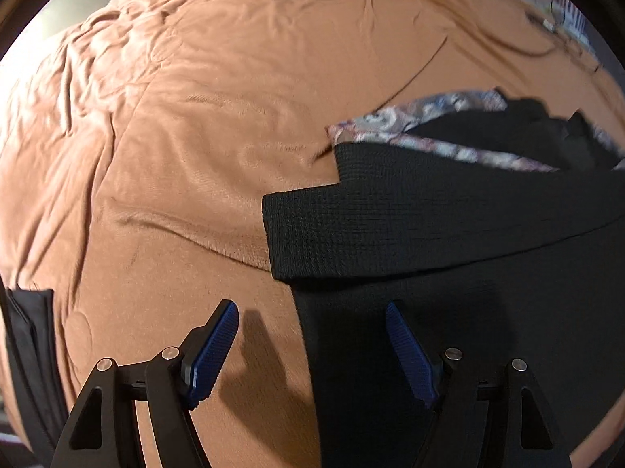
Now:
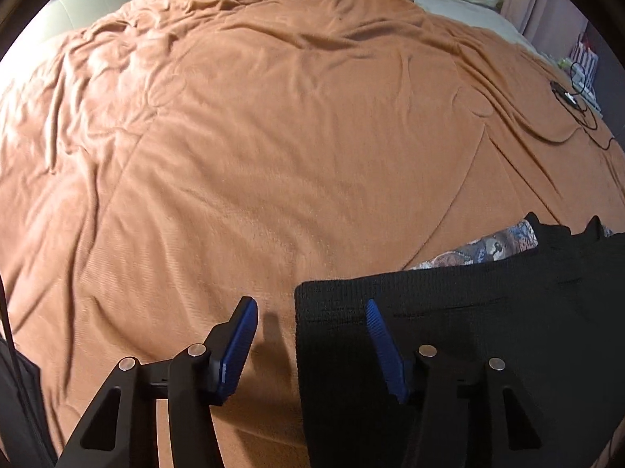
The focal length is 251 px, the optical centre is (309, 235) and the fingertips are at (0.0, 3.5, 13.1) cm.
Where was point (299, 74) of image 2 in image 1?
[276, 17]
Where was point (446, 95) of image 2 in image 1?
[408, 16]
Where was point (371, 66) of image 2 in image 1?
[338, 3]
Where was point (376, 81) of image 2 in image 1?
[342, 11]
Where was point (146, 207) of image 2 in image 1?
[157, 121]
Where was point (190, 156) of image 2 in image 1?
[191, 80]
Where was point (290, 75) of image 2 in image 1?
[269, 18]
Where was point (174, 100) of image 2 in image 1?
[174, 53]
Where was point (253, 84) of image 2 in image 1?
[238, 29]
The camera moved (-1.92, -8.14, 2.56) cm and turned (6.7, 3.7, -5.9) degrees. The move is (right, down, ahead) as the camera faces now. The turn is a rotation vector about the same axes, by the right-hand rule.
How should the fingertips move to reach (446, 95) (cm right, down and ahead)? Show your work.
Match in image 1: (408, 16)
Lens distortion: too large to triangulate
Depth ≈ 22.2 cm
Right of the camera ≈ 15.7 cm
Down from the camera ≈ -16.0 cm
From the fingertips = (right, down, depth) - fingertips = (15.7, -16.0, 22.2) - (0.0, 3.5, 13.1) = (15.7, -19.5, 9.1) cm
Would closing now pinch that exact spot? no
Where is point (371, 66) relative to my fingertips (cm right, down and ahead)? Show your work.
Match in image 1: (338, 3)
Lens distortion: too large to triangulate
Depth ≈ 23.8 cm
Right of the camera ≈ 7.3 cm
Down from the camera ≈ -19.8 cm
From the fingertips = (right, down, depth) - fingertips = (7.3, -19.8, 23.8) - (0.0, 3.5, 13.1) = (7.3, -23.3, 10.7) cm
Would closing now pinch that exact spot? no
